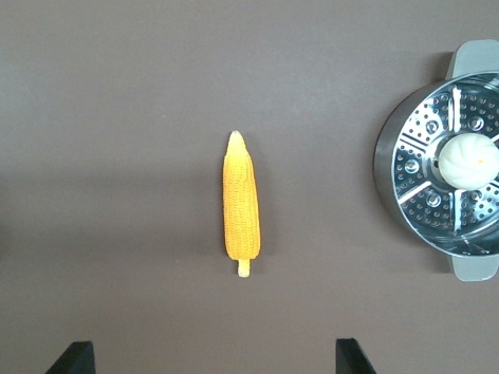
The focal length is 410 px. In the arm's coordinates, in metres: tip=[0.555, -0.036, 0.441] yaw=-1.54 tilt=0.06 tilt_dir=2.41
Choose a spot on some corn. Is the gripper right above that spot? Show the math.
Corn: at (239, 194)
Spot straight below the gripper: (244, 194)
Offset right in the image ~ -0.007 m
Offset up in the image ~ -0.001 m
Image right, in the arm's axes = (cos(yaw), sin(yaw)) = (cos(-1.54), sin(-1.54)) = (0.031, -1.000)
Image up, in the arm's axes = (-sin(yaw), cos(yaw)) = (1.000, 0.031)
Move = offset right * image right + offset up * image up = -0.007 * (0.031, -1.000) + (-0.001) * (1.000, 0.031) = (-0.001, 0.007) m
Goal = tip + move = (0.555, -0.036) + (-0.001, 0.007) = (0.554, -0.029) m
Length of the move = sqrt((-0.001)**2 + 0.007**2) = 0.007 m
Lined up (within 0.02 m)? 0.007 < 0.02, so yes
